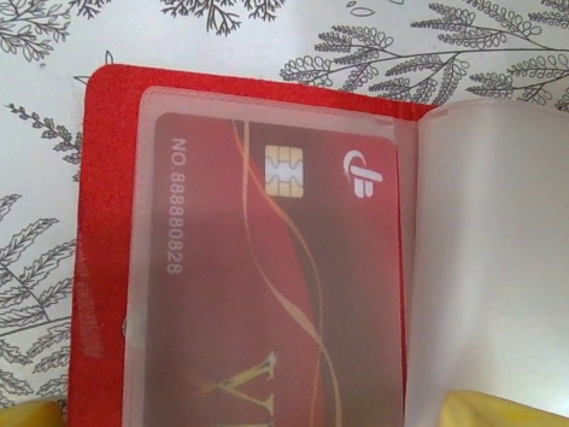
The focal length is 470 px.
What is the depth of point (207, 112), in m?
0.101
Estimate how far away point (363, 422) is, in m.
0.097
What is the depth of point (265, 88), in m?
0.105
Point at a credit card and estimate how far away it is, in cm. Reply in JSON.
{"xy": [267, 415], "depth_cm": 9.3}
